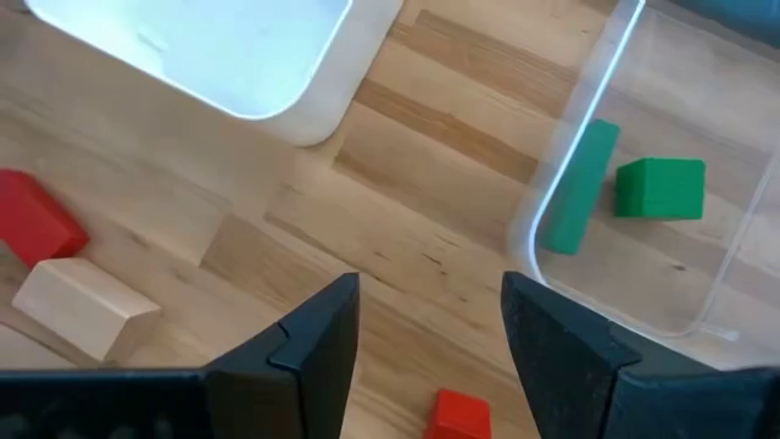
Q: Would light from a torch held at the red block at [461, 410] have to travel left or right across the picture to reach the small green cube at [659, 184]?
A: right
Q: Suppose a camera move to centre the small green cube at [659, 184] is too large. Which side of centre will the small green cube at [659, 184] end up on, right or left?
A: left
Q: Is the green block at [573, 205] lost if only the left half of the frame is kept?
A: yes
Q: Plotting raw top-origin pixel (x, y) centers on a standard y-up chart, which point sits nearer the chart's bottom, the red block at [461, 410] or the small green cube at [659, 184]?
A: the small green cube
